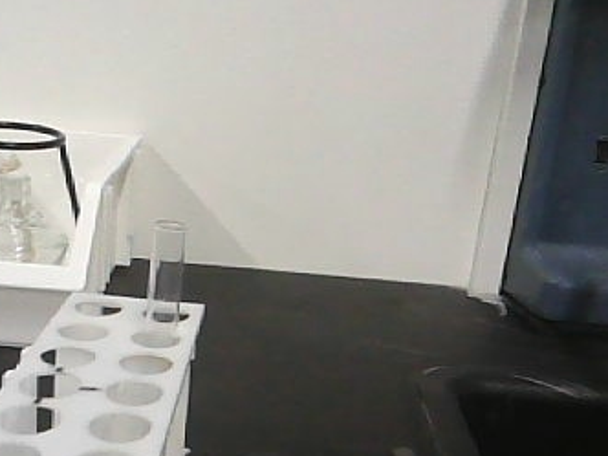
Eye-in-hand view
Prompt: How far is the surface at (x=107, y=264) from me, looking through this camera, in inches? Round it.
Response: 28 in.

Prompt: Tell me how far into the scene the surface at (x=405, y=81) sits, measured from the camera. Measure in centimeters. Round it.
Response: 80 cm.

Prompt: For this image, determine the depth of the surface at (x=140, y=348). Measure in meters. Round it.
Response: 0.41 m.

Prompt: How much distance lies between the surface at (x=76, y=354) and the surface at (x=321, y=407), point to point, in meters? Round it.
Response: 0.23 m.

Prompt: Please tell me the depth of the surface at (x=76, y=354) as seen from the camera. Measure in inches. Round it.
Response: 16 in.

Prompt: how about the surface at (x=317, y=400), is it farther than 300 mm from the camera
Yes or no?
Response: Yes.

